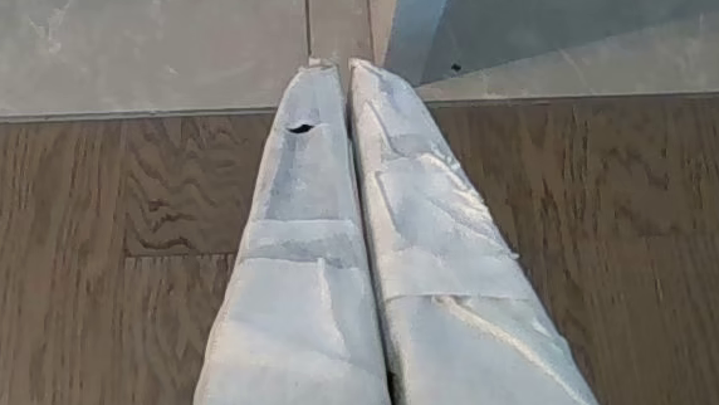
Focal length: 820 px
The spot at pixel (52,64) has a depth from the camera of 29.6 in.
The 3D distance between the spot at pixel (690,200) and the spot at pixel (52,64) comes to 23.7 in.
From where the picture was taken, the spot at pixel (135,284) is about 27.4 in away.
